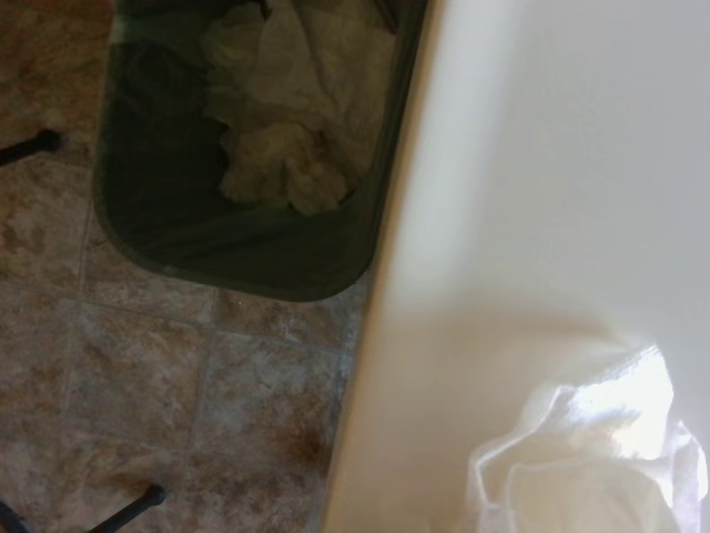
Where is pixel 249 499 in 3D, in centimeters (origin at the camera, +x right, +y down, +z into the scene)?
(-18.3, 36.4, 106.4)

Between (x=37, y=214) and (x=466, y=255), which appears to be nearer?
(x=466, y=255)

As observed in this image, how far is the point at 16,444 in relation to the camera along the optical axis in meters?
1.063

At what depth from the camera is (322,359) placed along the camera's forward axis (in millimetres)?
1020

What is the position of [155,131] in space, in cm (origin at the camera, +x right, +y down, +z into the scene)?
(-21.0, -13.9, 67.3)

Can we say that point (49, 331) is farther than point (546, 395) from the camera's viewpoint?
Yes

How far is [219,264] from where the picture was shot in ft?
2.063

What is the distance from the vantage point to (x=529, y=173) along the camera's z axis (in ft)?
0.529

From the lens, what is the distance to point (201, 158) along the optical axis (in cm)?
79.2

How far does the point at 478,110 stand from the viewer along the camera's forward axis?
15.9 centimetres

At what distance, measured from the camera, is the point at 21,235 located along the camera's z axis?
1.008 metres

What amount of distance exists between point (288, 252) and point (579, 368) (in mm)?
538

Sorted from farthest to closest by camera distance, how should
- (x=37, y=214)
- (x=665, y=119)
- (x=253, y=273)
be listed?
(x=37, y=214) → (x=253, y=273) → (x=665, y=119)

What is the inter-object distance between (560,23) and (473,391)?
91 millimetres

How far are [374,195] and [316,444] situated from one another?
465 mm

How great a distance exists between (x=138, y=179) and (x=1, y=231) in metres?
0.486

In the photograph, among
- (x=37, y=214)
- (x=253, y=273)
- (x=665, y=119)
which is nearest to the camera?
(x=665, y=119)

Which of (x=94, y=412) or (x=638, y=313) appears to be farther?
(x=94, y=412)

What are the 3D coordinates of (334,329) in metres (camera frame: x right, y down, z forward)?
(-0.045, 0.090, 1.012)

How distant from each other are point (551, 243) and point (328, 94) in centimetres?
62.5

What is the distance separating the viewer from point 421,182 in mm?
162

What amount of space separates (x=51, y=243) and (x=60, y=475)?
37.3cm

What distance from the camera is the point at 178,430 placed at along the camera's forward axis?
1.048 meters
